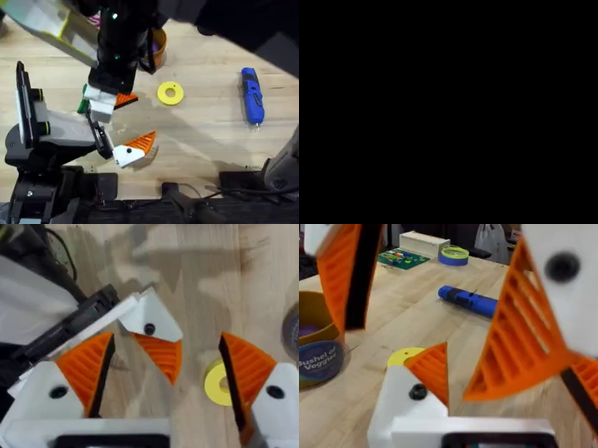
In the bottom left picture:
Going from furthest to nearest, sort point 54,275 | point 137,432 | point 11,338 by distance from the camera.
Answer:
point 54,275
point 11,338
point 137,432

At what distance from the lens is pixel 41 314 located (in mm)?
177

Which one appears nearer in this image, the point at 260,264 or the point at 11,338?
the point at 11,338

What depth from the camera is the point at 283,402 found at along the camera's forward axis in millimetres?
107

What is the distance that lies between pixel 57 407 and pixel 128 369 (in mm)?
314

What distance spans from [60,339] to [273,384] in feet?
0.553

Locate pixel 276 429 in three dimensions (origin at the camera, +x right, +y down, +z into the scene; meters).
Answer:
(0.054, 0.040, 0.095)

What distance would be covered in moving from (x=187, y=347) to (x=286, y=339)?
0.162 m

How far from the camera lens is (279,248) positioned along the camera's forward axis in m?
0.337

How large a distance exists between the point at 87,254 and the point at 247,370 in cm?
31.7

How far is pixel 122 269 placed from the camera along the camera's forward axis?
367mm

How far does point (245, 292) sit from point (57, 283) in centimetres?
28.7

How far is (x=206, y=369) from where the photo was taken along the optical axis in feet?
1.347

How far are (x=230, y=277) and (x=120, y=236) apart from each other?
0.184m

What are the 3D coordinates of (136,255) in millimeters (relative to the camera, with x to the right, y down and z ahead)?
(-21, -127, 358)

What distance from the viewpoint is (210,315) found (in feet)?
1.244

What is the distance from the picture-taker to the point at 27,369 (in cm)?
22.0

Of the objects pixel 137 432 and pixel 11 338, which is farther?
pixel 11 338

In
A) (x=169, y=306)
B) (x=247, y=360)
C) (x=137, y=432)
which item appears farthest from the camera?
(x=169, y=306)

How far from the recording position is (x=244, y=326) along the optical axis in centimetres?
38.0

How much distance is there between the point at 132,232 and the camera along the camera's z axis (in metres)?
0.348

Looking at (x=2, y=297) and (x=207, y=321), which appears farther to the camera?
(x=207, y=321)

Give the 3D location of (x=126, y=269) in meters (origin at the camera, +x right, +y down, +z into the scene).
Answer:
(-0.037, -0.107, 0.367)
